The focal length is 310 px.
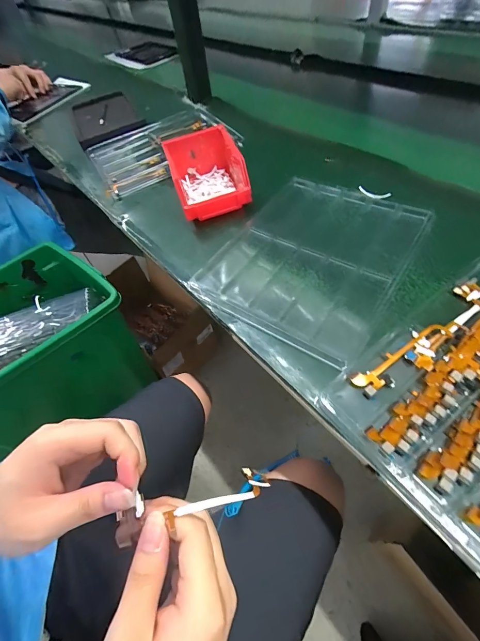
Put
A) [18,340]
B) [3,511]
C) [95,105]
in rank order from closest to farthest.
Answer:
[3,511] < [18,340] < [95,105]

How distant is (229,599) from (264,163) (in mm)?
688

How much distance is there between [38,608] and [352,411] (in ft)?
1.145

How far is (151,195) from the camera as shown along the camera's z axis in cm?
57.6

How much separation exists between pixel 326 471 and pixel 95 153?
2.684 ft

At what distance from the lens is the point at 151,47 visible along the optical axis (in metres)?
1.398

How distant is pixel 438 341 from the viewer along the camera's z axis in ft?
1.026

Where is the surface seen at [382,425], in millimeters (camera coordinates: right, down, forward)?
(128, 94, 279)

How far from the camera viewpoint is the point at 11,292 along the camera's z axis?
79.0 centimetres

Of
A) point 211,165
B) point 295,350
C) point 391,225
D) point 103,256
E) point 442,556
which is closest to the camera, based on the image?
point 295,350

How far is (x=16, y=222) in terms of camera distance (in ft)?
3.177

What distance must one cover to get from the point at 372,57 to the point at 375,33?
6.8 cm

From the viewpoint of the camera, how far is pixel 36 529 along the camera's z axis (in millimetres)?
183

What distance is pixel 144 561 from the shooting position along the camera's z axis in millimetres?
182

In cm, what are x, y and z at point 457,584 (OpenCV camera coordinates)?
(47.9, 58.0, 68.7)

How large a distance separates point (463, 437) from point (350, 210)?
1.092 ft

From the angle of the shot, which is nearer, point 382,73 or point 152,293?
point 382,73

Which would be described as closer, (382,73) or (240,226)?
(240,226)

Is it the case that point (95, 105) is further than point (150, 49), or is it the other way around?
point (150, 49)

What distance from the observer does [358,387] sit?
0.302m

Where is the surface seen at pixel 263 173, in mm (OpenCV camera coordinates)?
(50, -310, 657)

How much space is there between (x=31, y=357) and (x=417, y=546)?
98.4cm

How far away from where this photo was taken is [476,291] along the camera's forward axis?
0.345 metres
